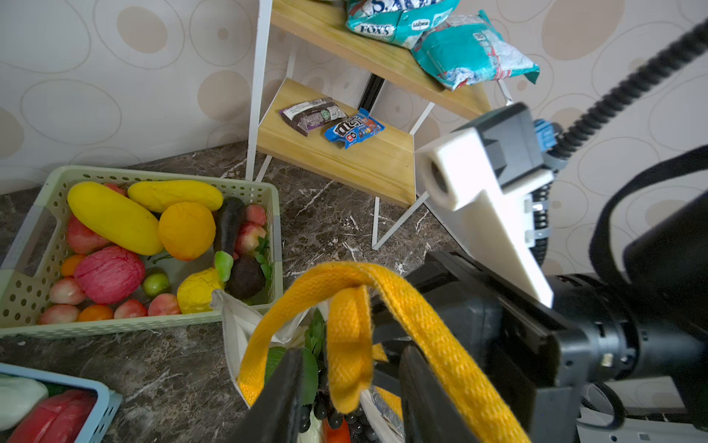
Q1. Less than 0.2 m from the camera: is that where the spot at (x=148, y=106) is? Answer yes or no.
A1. No

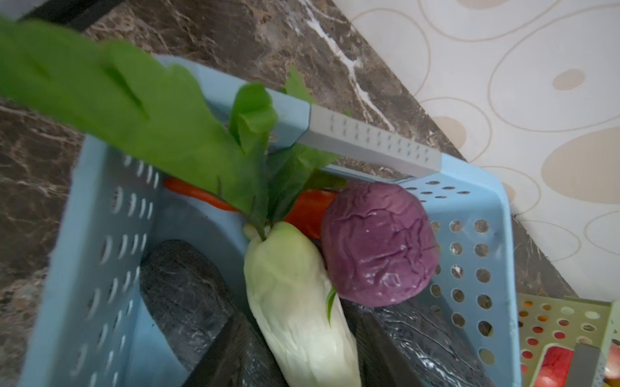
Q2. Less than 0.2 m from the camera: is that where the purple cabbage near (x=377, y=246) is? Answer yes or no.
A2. Yes

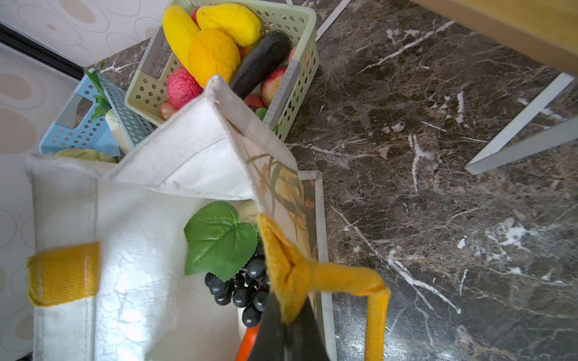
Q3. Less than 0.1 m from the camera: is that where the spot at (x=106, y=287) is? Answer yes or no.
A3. No

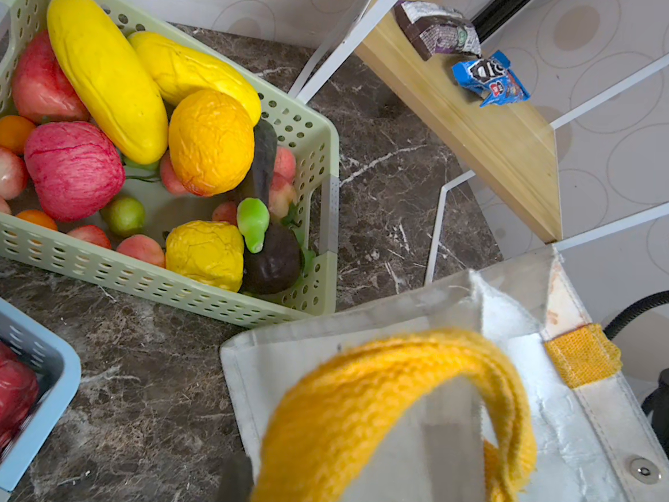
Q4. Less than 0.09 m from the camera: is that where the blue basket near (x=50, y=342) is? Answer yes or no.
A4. No

